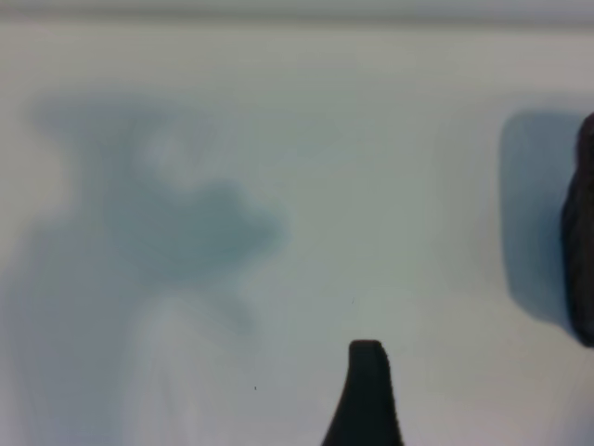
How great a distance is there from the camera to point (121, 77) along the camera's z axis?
40.8 centimetres

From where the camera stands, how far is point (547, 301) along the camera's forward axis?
0.396 metres

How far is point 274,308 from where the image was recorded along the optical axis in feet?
1.240

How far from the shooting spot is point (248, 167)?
39.9 cm

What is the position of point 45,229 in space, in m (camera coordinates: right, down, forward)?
(-0.200, 0.014, 0.376)

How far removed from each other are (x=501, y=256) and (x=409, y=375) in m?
0.124

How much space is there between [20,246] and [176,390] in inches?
6.41

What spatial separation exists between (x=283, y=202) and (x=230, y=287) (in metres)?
0.081

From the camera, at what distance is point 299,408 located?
0.364 metres

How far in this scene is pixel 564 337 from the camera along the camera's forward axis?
0.391 m

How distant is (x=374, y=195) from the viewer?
1.321 ft

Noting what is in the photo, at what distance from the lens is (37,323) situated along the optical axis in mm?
362

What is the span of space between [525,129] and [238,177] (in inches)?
10.10

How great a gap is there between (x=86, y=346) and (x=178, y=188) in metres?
0.137

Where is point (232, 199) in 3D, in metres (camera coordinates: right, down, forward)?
(-0.058, -0.009, 0.392)

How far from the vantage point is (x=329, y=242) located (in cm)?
39.1

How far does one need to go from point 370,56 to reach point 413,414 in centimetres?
30.4

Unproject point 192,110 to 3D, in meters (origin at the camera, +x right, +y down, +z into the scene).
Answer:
(-0.093, -0.085, 0.406)
